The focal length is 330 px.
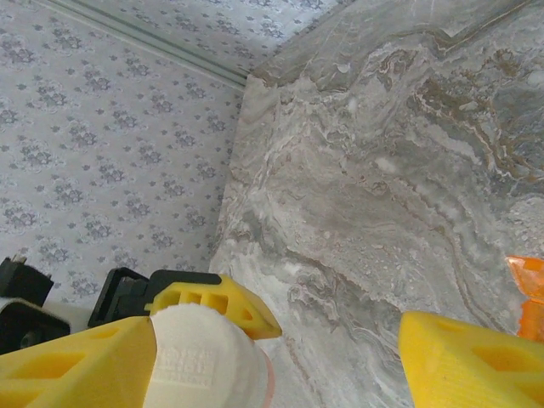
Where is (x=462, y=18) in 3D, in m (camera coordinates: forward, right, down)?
(0.322, 0.186, -0.183)

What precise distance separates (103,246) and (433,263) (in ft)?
2.005

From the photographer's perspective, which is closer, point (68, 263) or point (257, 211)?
point (257, 211)

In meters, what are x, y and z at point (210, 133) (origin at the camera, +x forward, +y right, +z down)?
(0.783, -0.148, -0.166)

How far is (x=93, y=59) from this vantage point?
652mm

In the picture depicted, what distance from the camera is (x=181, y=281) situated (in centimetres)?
18.5

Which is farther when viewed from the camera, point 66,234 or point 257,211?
point 66,234

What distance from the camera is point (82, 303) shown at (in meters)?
0.646

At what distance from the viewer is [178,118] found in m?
0.743

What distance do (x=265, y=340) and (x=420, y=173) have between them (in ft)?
1.057

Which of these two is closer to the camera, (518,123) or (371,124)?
(518,123)

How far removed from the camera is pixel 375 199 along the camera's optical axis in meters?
0.369

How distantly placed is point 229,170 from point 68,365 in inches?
26.73

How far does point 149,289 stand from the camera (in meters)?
0.187

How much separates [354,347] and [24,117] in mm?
666

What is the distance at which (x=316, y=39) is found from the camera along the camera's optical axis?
1.776 ft

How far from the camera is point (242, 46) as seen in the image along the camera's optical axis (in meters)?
0.690

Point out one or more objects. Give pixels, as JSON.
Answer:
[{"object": "cap", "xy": [204, 361]}]
